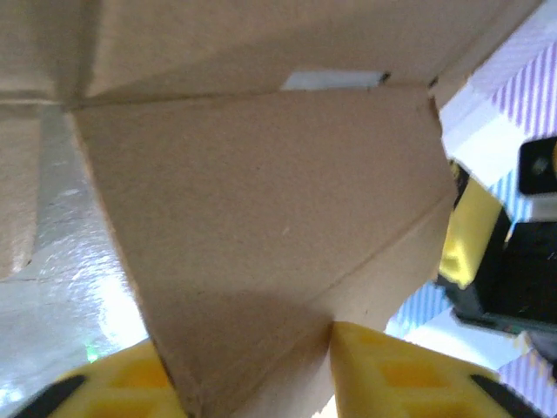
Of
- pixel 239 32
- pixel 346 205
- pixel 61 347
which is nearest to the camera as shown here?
pixel 239 32

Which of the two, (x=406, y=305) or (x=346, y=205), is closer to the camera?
(x=346, y=205)

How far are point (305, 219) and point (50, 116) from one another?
0.182ft

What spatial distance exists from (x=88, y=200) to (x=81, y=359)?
135mm

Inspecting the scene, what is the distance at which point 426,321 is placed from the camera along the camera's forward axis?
447mm

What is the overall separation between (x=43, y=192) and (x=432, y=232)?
0.13 meters

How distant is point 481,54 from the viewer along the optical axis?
0.569 ft

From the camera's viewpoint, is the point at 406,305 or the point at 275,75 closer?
the point at 275,75

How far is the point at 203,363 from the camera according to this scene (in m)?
0.06

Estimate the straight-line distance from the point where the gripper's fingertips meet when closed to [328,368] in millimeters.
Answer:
18

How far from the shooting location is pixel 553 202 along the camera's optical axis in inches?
8.04

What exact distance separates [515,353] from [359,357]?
0.45 metres

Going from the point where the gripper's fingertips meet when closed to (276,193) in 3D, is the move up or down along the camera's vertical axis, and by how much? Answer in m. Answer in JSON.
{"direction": "up", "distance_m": 0.039}

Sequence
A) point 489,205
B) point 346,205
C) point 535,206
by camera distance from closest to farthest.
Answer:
point 346,205, point 489,205, point 535,206

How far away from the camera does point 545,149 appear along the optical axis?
0.696 ft

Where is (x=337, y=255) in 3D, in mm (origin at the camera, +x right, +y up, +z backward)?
(17, -12, -91)

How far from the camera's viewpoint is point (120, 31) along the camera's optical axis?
4.9 centimetres

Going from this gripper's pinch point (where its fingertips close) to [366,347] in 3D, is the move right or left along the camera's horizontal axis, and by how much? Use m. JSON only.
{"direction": "right", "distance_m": 0.020}

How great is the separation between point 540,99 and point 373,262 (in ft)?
1.39

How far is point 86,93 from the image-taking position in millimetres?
53

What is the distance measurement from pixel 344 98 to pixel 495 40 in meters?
0.12

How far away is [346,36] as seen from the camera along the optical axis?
0.277ft

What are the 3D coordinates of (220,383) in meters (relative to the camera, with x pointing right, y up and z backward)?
(-0.010, -0.032, -0.063)

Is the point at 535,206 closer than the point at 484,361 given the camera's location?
Yes

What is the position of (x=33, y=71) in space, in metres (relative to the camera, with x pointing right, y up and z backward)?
(-0.033, 0.019, -0.046)

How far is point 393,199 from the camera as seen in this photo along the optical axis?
0.377 feet

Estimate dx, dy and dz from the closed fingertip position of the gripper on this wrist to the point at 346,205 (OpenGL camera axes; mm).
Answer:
(20, 37, -4)
